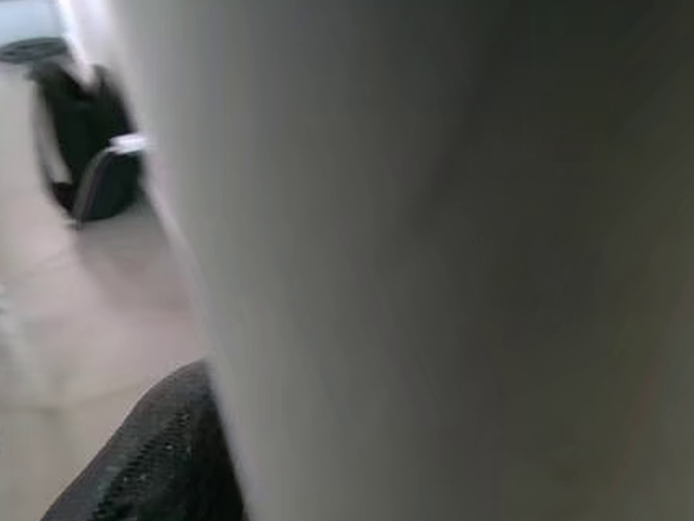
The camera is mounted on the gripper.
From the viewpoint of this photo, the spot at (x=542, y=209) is 4.9 centimetres away.
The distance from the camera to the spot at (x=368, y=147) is 5.0 centimetres.
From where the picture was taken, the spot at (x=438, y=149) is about 4.8 centimetres away.
